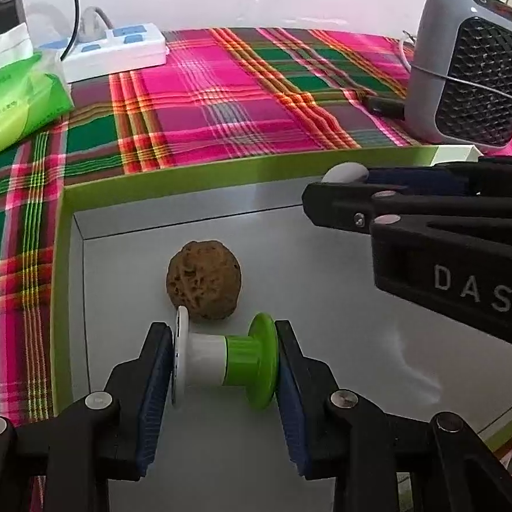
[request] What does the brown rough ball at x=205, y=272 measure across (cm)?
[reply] 2.8 centimeters.
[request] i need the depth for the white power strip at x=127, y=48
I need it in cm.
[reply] 28.5 centimeters.
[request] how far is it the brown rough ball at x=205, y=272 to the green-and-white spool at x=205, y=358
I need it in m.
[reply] 0.032 meters.
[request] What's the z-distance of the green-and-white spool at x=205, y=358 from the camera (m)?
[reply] 0.106 meters.
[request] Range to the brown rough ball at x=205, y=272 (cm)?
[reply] 12.6 centimeters.
